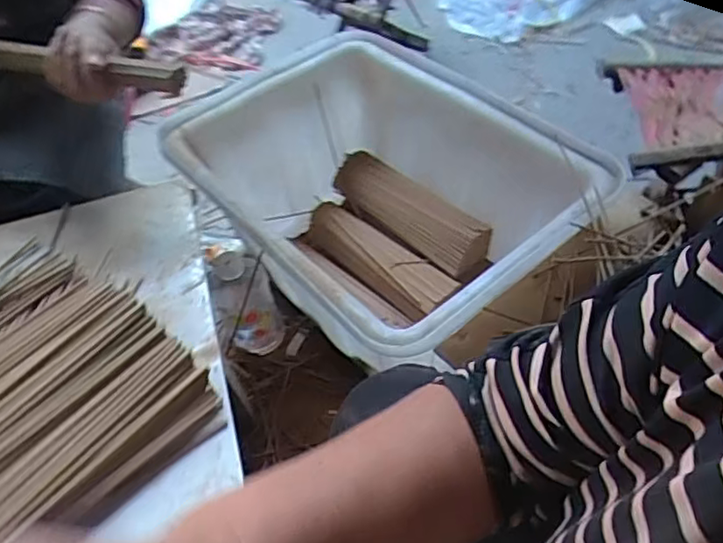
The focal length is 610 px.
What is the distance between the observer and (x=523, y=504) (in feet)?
1.07

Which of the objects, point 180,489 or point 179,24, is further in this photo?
point 179,24

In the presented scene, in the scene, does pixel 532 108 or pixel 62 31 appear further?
pixel 532 108

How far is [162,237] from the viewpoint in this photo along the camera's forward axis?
622mm

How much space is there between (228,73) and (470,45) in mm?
628

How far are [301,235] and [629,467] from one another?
0.92m

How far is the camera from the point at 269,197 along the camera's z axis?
41.33 inches

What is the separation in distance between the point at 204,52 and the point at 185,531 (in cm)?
158.5

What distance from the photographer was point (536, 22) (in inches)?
65.00

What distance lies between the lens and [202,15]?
5.735ft

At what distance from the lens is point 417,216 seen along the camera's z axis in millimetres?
1035

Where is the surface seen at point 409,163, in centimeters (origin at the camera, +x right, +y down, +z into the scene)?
(9.0, -20.3, 114.6)

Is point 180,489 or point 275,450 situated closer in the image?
point 180,489

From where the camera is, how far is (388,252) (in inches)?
40.61

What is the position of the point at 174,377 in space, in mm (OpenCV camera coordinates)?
(-148, 84, 483)

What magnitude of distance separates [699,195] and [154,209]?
27.36 inches

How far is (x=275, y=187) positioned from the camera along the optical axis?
1.05 metres

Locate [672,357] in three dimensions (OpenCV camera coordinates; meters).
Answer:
(0.121, 0.034, 0.237)

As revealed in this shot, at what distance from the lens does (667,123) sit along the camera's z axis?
866 millimetres

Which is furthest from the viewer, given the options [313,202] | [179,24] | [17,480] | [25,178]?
[179,24]

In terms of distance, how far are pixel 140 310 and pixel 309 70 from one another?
2.146 feet

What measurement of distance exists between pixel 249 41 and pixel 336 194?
737mm

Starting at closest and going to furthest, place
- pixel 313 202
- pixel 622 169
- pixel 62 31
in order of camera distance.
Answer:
1. pixel 62 31
2. pixel 622 169
3. pixel 313 202
